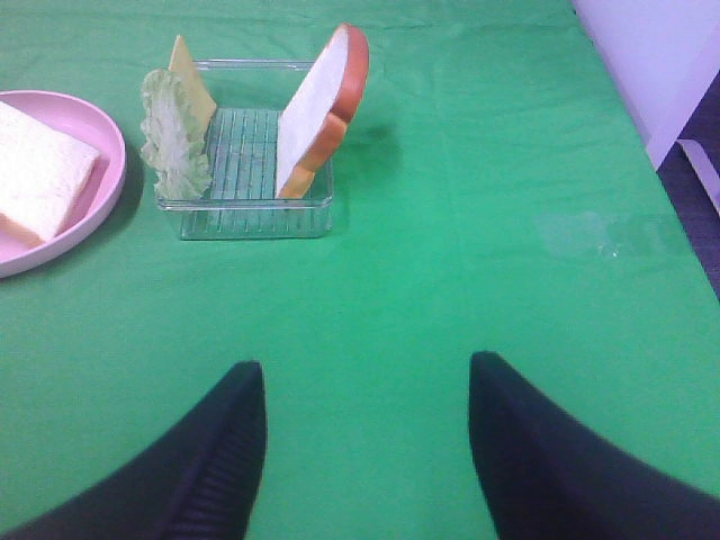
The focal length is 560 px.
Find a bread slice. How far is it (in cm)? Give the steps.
Position in the image: (313, 123)
Endpoints: (275, 182), (366, 41)
Span in the image = √((366 - 275)² + (182 - 41)²) = 168 px
True span ≈ 13.9 cm
Depth = focal length × true span / span in the image = 560 × 13.9 / 168 = 46.3 cm
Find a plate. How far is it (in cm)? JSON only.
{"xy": [65, 113], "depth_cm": 51.6}
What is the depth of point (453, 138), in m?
0.56
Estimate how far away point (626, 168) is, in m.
0.54
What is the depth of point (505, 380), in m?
0.10
